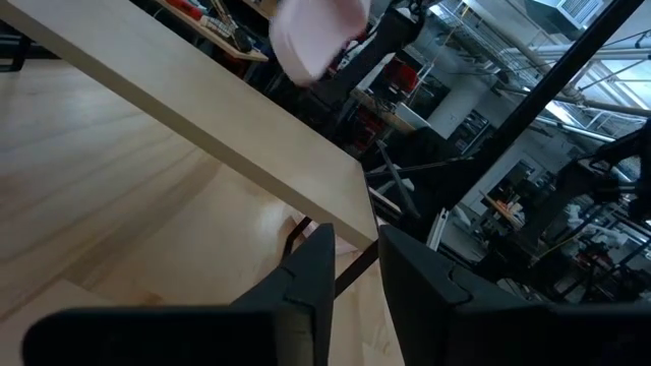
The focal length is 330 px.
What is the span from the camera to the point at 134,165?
35.4 centimetres

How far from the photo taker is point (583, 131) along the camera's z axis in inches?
162.84

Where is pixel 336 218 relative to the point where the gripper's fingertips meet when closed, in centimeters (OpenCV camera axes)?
(-0.4, 0.4, 12.3)

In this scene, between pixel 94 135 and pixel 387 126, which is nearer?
pixel 94 135

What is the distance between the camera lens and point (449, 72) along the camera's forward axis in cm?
416.8

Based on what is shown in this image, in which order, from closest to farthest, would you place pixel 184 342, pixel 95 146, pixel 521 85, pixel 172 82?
pixel 184 342, pixel 172 82, pixel 95 146, pixel 521 85

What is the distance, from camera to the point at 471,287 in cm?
6.4

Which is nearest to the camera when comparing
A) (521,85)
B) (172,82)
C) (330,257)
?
(330,257)

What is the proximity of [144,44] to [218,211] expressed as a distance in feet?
0.610

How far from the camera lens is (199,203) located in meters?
0.373

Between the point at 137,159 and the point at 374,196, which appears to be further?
the point at 374,196

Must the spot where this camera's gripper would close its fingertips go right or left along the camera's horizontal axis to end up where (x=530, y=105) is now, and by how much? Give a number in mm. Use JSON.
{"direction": "right", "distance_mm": 451}

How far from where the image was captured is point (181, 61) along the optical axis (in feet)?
1.005

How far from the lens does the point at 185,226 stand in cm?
33.1

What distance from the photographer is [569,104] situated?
13.722 ft

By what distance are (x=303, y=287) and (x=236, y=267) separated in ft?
0.940

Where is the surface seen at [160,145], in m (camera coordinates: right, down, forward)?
(-0.212, -0.051, 0.414)

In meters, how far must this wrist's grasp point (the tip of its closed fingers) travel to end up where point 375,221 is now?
0.168

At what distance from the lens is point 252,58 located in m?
2.345

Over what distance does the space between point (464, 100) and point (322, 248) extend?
4.536 m

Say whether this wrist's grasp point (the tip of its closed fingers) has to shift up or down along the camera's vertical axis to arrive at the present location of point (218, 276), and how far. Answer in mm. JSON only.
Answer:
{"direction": "down", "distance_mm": 66}

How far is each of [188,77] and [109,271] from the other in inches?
6.60

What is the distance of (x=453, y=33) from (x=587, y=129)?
2.120m

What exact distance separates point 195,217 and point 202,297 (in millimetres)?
102

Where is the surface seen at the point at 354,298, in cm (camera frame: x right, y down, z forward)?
(3.5, 14.5, 42.3)

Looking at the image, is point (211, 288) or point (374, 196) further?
point (374, 196)

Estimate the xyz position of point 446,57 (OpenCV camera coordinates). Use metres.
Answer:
(1.496, -1.621, 4.130)
